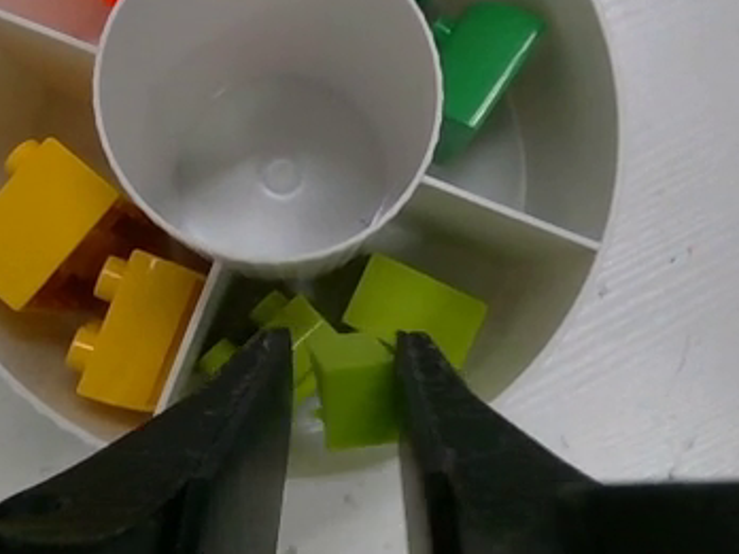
[INFO] the surface at (582, 234) distance from lens: 18.3 cm
[INFO] nearest to cam (the surface at (236, 438)|the surface at (264, 461)): the surface at (236, 438)
[INFO] 3D dist the surface at (470, 325) to the surface at (264, 461): 9.4 cm
[INFO] depth at the surface at (385, 546): 26.0 cm
[INFO] the surface at (15, 45) distance from viewpoint: 17.6 cm
[INFO] measured depth of the surface at (470, 325): 20.4 cm
[INFO] camera-to-surface at (608, 304) distance: 27.0 cm
